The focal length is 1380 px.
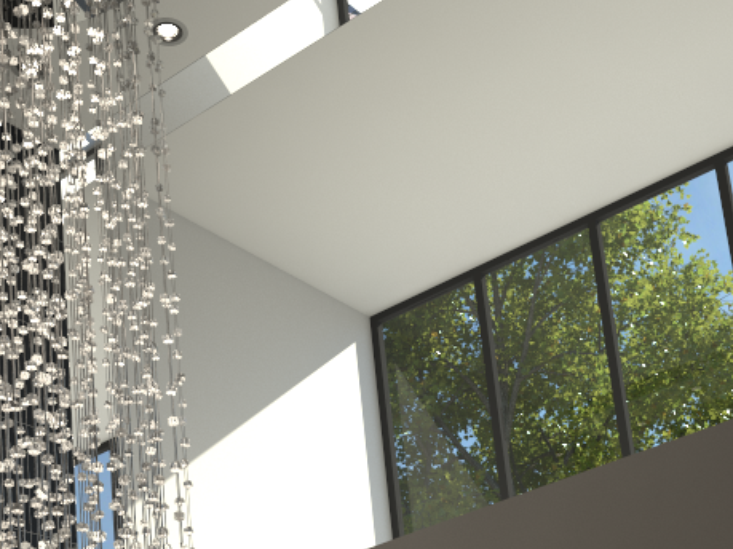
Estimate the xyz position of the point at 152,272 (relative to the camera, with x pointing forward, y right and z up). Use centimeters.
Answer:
(816, -119, -1)

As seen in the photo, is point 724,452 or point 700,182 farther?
point 700,182

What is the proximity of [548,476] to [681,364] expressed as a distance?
1.05 metres

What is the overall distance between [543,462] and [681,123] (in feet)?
6.81

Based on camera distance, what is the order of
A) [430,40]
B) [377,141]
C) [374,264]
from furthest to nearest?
[374,264] > [377,141] > [430,40]

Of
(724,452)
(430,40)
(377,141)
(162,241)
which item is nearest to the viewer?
(724,452)

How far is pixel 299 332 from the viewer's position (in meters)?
9.04

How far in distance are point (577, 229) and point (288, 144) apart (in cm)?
196

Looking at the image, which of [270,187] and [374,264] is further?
[374,264]

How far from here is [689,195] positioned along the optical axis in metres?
8.46

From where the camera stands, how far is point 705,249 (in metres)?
8.26

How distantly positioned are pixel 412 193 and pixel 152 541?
3.86m

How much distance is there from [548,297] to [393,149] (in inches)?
56.9

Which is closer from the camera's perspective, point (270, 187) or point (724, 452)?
point (724, 452)

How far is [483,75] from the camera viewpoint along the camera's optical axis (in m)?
7.68

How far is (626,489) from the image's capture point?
5307 mm

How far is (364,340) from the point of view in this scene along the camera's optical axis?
9.61m

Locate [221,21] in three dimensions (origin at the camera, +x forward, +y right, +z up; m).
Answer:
(7.21, -0.67, 1.14)

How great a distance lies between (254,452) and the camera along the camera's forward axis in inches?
323

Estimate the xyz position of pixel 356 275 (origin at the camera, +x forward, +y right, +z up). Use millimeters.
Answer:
(9289, -58, -17)

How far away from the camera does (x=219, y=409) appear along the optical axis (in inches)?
319

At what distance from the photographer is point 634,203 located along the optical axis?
8.70 meters

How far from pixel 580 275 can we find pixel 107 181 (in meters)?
3.89
